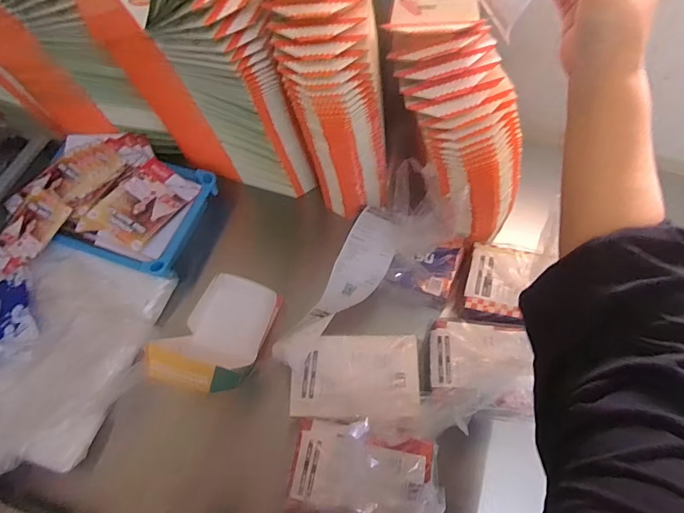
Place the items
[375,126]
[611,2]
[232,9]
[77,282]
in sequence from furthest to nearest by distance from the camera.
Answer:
[77,282]
[375,126]
[232,9]
[611,2]

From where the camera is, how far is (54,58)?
2.194 ft

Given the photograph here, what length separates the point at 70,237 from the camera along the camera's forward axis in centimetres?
70.4

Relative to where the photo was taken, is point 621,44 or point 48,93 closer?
point 621,44

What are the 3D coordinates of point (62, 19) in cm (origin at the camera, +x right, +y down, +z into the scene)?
(-37.5, -31.7, 58.1)

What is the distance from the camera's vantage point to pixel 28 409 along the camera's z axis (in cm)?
52.9

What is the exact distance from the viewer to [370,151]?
1.947 ft

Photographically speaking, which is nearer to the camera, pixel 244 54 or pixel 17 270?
pixel 244 54

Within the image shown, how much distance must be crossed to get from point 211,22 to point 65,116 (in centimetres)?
49.3

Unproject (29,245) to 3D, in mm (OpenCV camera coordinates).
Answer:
(-508, -18, 696)

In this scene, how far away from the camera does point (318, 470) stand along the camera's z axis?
0.524 m

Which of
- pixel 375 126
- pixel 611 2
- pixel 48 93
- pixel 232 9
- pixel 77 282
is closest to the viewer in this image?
pixel 611 2

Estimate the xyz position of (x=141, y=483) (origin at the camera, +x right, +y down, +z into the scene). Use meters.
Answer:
(-0.314, 0.357, 0.658)

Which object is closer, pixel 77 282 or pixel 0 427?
pixel 0 427

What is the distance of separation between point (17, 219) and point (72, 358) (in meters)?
0.312

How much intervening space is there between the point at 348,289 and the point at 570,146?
374 mm

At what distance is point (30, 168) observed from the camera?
758 millimetres

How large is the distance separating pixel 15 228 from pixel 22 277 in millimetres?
111

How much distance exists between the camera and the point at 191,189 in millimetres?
721

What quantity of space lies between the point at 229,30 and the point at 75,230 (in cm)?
43.7

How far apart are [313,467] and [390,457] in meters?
0.099

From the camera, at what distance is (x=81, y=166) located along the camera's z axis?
2.475 feet

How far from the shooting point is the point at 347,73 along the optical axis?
0.469 metres
